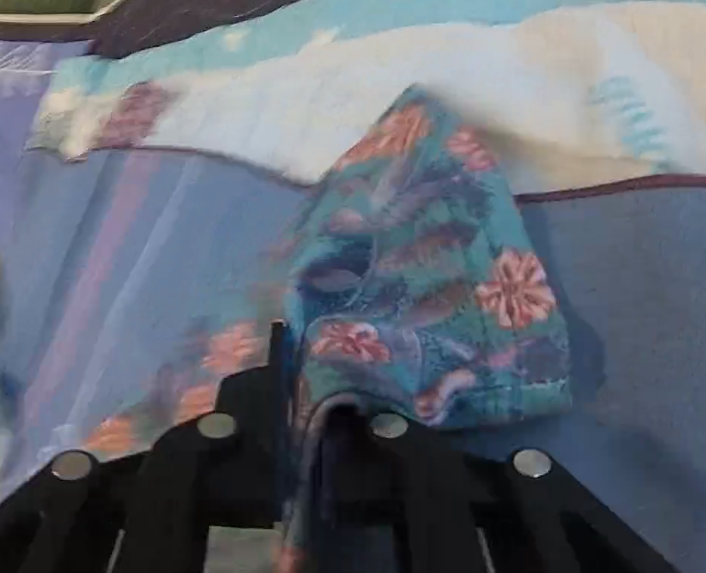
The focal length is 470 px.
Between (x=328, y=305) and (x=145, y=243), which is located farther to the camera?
(x=145, y=243)

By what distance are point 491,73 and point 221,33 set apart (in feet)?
0.667

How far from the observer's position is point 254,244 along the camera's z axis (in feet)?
0.532

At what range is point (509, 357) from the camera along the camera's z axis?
0.317 feet

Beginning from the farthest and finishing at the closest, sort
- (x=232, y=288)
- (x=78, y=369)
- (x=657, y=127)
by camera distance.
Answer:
(x=78, y=369) > (x=232, y=288) > (x=657, y=127)

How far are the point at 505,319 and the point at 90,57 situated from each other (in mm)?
443

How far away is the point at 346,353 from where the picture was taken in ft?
0.331

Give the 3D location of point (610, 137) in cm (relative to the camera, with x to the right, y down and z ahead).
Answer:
(6.7, -3.5, 10.0)

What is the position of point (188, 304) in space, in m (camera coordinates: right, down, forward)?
(-0.062, 0.008, 0.169)

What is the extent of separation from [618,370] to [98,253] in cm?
23.4

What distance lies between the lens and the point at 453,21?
5.67 inches

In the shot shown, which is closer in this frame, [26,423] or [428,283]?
[428,283]

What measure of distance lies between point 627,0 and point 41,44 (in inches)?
30.88

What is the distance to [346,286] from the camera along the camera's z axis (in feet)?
0.393

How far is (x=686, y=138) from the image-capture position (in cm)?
8.6

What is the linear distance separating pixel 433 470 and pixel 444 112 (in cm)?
10.0

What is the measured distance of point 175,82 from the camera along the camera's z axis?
0.251 metres

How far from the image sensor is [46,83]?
1.771 feet

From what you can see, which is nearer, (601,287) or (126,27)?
(601,287)

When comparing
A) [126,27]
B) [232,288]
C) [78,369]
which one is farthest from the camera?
[126,27]

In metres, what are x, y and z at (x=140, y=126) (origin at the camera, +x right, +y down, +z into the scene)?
(-0.126, -0.094, 0.244)

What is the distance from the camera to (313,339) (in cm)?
10.6

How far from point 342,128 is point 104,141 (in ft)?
0.636
